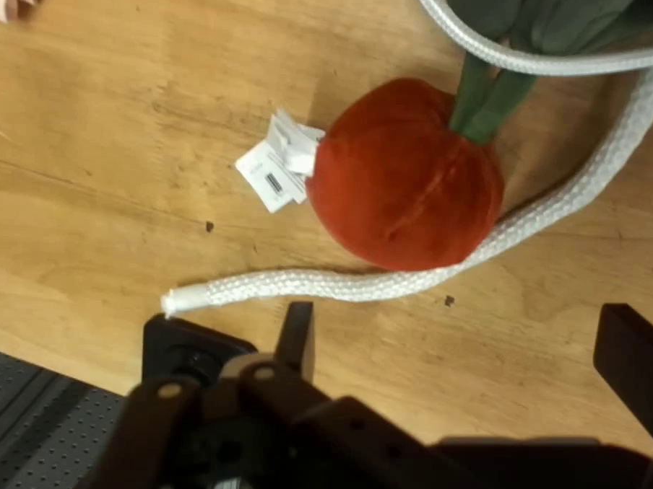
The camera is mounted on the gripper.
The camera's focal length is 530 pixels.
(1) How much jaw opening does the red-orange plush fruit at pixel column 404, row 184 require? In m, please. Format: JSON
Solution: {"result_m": 0.063}
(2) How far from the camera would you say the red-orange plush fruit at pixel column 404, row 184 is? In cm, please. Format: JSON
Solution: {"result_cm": 19.1}
